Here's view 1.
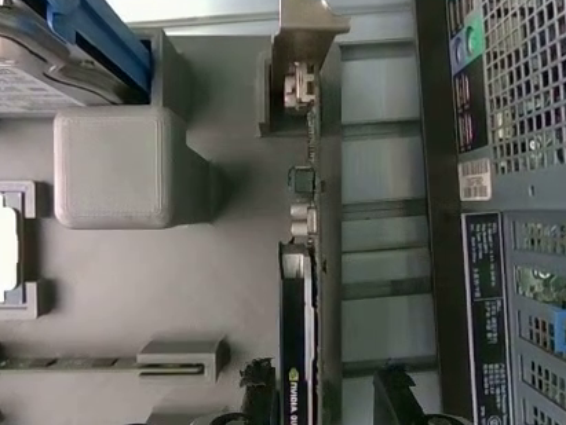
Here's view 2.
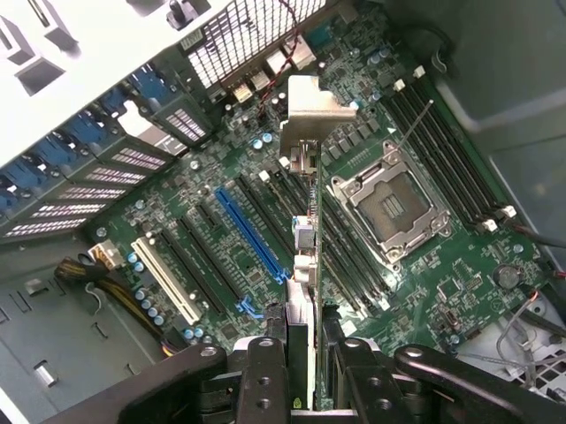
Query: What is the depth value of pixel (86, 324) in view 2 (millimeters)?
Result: 243 millimeters
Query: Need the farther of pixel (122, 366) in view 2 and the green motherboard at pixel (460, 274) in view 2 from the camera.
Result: the green motherboard at pixel (460, 274) in view 2
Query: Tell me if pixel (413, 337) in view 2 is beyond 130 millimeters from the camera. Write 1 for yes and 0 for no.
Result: 1
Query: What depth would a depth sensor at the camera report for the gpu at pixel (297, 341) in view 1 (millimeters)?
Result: 191 millimeters
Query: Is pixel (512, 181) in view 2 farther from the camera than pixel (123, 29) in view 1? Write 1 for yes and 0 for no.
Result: 1
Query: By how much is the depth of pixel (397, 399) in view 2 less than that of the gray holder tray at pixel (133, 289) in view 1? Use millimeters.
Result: 186 millimeters
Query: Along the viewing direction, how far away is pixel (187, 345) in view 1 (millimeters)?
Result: 257 millimeters
